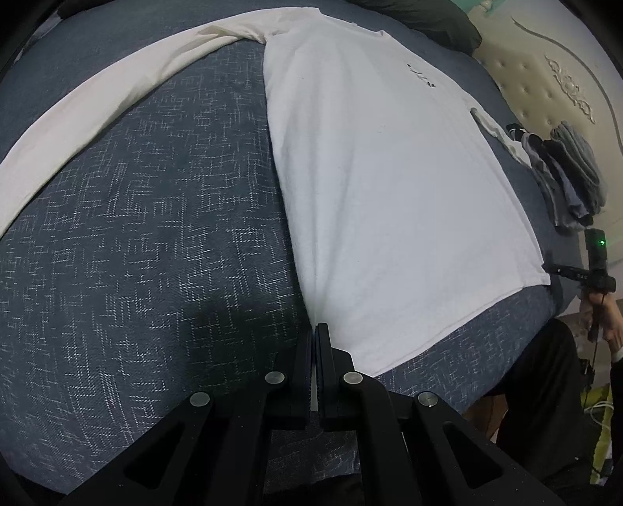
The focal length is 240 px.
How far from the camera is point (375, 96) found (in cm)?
26.9

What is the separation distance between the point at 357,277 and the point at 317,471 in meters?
0.155

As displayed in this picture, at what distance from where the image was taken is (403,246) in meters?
0.202

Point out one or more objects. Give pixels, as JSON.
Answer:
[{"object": "tufted cream headboard", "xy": [546, 75]}]

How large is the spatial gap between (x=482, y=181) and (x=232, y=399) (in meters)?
0.411

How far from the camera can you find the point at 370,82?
0.921 ft

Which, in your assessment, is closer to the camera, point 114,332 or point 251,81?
point 114,332

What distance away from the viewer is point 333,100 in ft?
0.774

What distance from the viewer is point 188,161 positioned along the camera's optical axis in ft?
0.573

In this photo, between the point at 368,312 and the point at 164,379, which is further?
the point at 368,312

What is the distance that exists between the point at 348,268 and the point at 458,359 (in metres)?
0.152

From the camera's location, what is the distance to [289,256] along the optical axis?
179mm

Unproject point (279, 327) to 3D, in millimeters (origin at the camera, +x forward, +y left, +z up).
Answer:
(157, 22, -50)

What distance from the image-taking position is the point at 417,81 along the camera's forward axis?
349 mm

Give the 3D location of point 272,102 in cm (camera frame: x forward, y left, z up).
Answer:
(21.3, 3.9, 15.4)

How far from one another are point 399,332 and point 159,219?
204 millimetres

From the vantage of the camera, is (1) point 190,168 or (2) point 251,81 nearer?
(1) point 190,168

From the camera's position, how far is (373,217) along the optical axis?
7.89 inches
